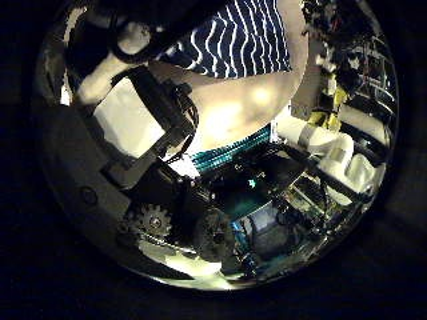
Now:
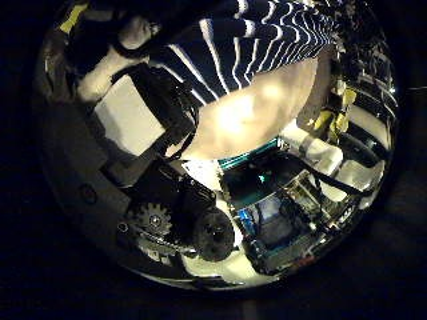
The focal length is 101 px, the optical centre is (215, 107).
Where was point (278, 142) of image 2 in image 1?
[270, 135]
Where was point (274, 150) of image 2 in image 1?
[266, 145]
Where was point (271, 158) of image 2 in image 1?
[263, 156]
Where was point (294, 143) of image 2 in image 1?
[291, 134]
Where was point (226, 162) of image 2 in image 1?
[204, 161]
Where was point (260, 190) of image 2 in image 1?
[253, 198]
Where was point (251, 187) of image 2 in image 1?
[238, 194]
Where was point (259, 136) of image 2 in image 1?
[244, 122]
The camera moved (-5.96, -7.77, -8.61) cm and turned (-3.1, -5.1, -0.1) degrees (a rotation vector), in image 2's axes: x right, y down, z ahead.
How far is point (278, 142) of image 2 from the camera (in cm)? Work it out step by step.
Same point in image 1: (270, 135)
Lens distortion: too large to triangulate
Depth ≈ 45.9 cm
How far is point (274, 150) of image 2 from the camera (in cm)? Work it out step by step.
Same point in image 1: (266, 145)
Lens distortion: too large to triangulate
Depth ≈ 47.2 cm
